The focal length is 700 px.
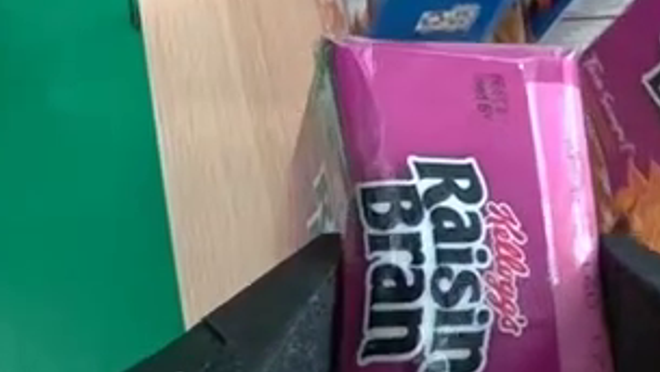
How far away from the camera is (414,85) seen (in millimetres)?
99

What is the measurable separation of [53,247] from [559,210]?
11.97 inches

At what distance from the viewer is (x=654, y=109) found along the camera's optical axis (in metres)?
0.176

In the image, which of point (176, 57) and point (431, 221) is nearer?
point (431, 221)

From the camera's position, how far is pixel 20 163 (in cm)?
36.4

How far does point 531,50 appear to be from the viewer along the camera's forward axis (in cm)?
10.4

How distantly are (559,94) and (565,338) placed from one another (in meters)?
0.036

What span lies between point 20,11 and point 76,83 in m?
0.052

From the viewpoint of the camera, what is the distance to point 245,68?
0.785ft

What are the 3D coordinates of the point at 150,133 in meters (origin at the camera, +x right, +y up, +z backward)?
(-0.093, 0.028, -0.382)

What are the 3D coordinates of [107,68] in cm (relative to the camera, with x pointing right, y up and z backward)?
(-11.8, 6.4, -39.0)

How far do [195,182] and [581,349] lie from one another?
0.494ft

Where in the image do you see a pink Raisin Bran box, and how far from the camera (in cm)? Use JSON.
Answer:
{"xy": [457, 316], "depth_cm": 9.2}

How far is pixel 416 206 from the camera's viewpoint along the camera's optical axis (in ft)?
0.310

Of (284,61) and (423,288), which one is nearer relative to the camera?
(423,288)

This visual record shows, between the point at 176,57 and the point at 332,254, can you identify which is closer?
the point at 332,254

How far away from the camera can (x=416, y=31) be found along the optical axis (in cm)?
20.6

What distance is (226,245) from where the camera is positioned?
21.7cm
